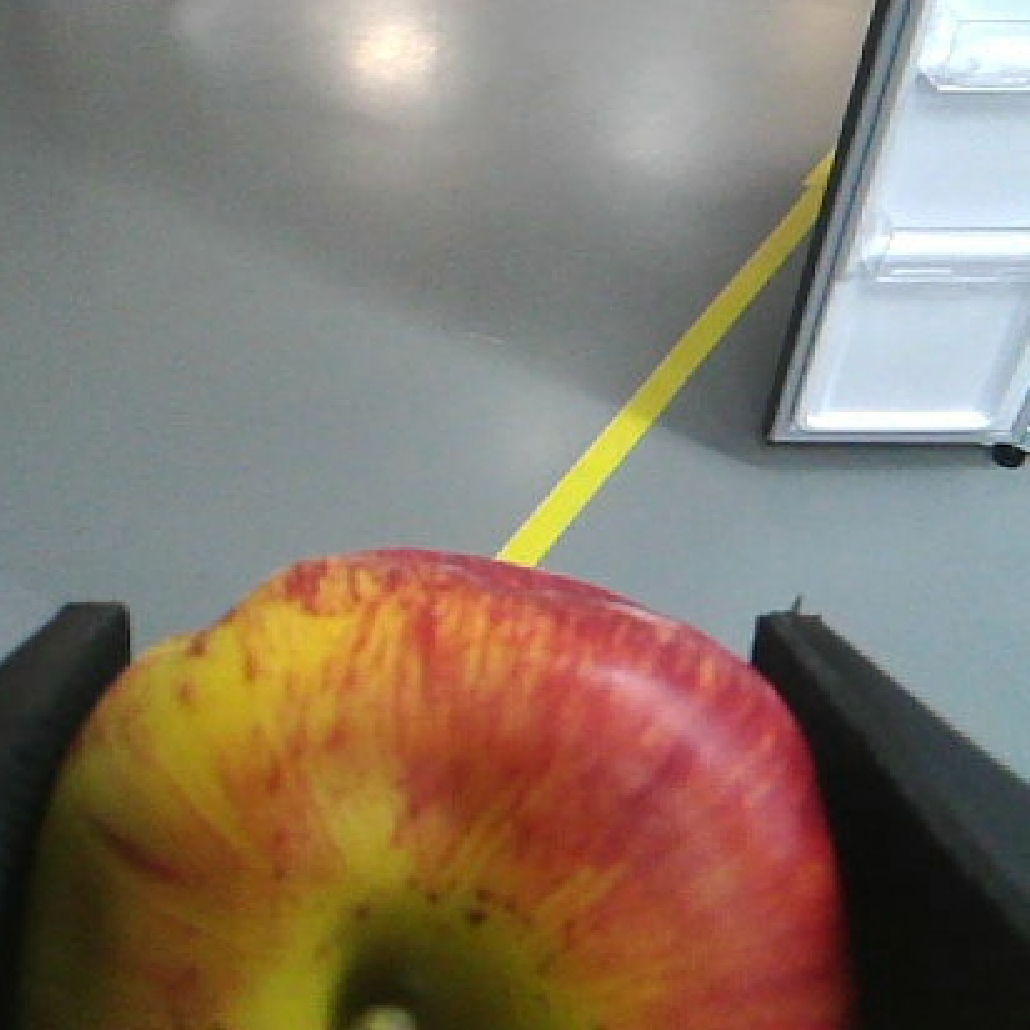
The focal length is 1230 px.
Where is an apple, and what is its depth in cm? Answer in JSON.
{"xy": [436, 791], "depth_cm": 9.1}
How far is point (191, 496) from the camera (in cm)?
179.1
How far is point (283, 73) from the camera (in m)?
2.76
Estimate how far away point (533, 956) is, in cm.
8.8
